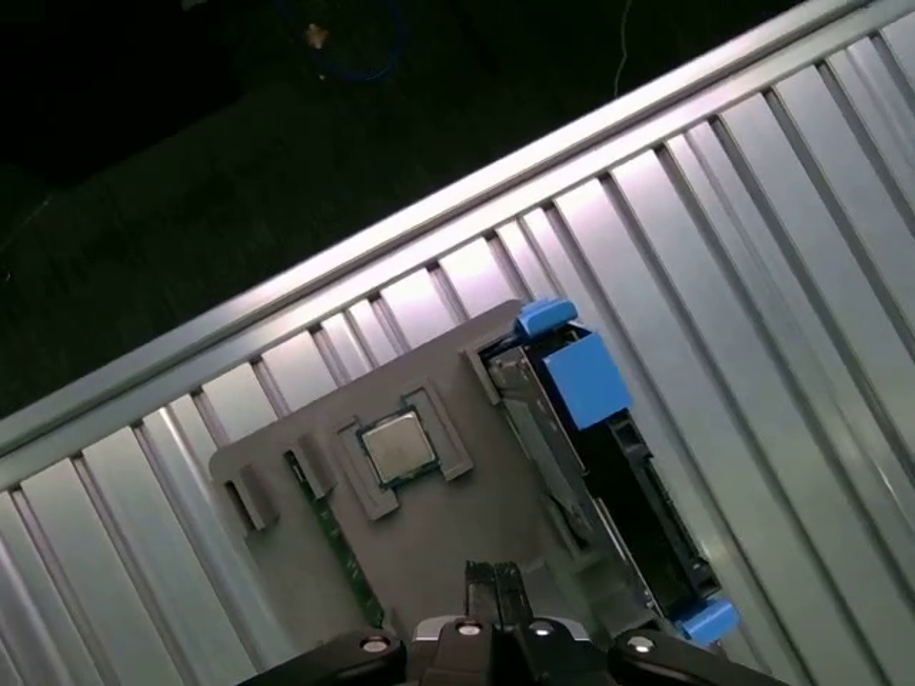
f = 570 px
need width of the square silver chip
about 3.3 centimetres
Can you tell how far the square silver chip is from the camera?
about 31.2 centimetres
